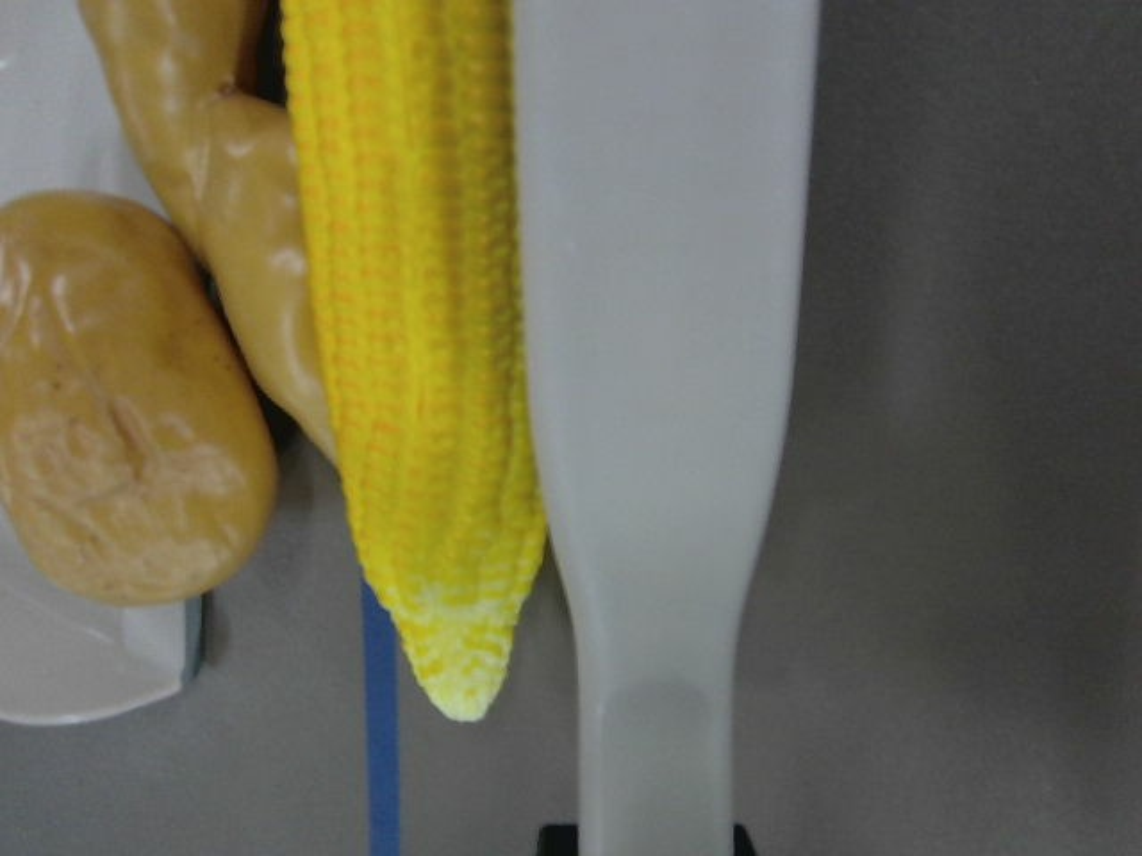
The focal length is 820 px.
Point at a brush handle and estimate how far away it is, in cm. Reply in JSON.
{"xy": [664, 111], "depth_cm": 8.7}
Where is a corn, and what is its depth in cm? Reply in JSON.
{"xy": [398, 84], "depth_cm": 12.6}
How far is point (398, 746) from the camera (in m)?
0.22
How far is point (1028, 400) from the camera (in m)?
0.14
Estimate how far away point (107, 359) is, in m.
0.16
